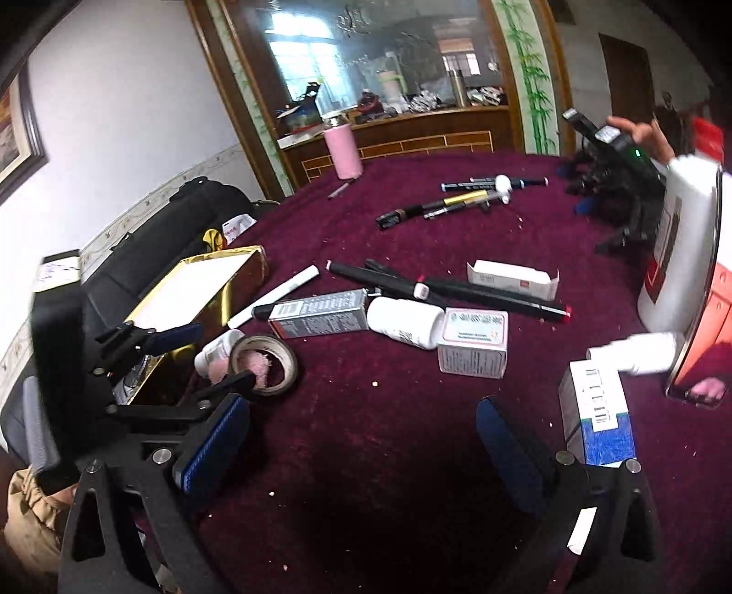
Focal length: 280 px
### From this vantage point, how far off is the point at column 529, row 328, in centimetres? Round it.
20 cm

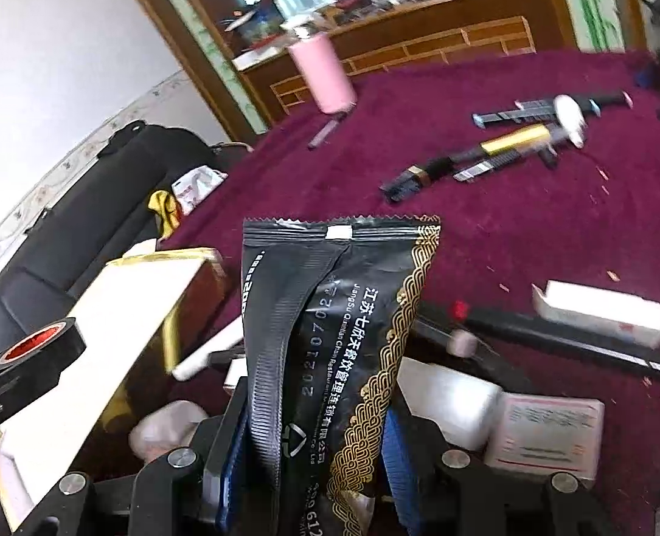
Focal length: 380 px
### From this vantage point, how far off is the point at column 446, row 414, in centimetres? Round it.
16 cm

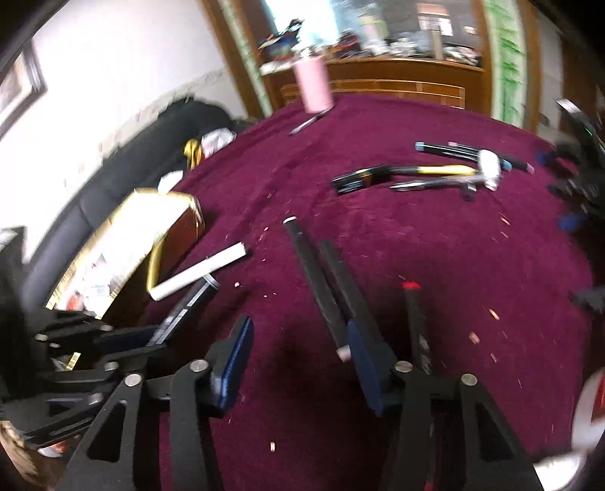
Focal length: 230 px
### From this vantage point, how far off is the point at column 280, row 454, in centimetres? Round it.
12 cm

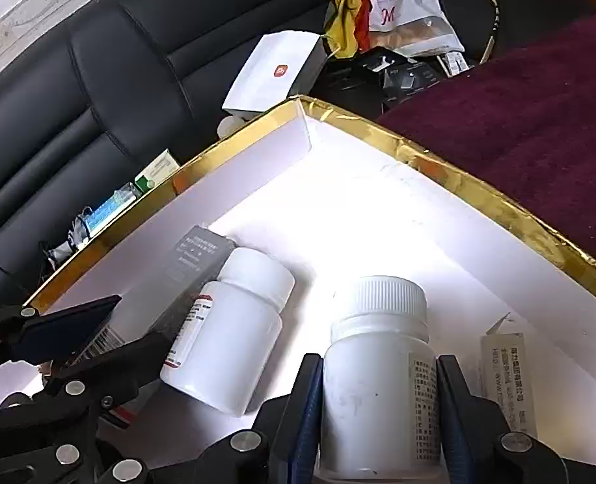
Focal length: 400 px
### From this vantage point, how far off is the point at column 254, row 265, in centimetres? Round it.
16 cm

